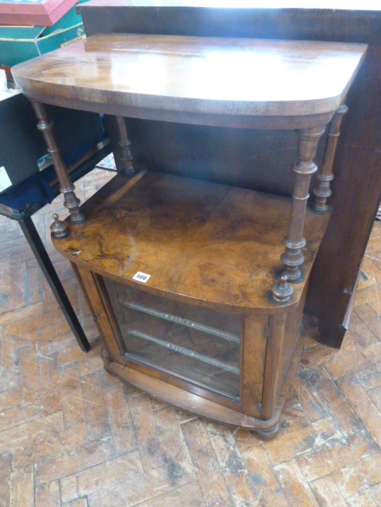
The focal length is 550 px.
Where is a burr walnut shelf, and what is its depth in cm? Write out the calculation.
Position in the image: (191, 222)
Edge pixels: (188, 38), (213, 418)
Span in the image = sqrt((213 - 188)^2 + (418 - 38)^2) = 381 px
Physical span: about 81.3 cm
Distance = focal length * physical span / span in the image = 550 * 81.3 / 381 = 117.4 cm
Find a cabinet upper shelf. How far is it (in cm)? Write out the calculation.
Position in the image: (196, 77)
Edge pixels: (13, 72), (353, 77)
Span in the image = sqrt((353 - 13)^2 + (77 - 72)^2) = 340 px
Physical span: about 61.7 cm
Distance = focal length * physical span / span in the image = 550 * 61.7 / 340 = 99.8 cm
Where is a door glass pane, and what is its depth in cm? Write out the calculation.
Position in the image: (179, 337)
Edge pixels: (105, 282), (238, 371)
Span in the image = sqrt((238 - 105)^2 + (371 - 282)^2) = 160 px
Physical span: about 39.2 cm
Distance = focal length * physical span / span in the image = 550 * 39.2 / 160 = 134.8 cm
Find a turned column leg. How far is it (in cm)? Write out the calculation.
Position in the image: (298, 211)
Edge pixels: (283, 301), (310, 128)
Span in the image = sqrt((310 - 283)^2 + (301 - 128)^2) = 175 px
Physical span: about 32.0 cm
Distance = focal length * physical span / span in the image = 550 * 32.0 / 175 = 100.6 cm
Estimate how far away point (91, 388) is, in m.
1.53
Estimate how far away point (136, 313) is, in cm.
135.3
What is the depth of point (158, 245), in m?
1.20
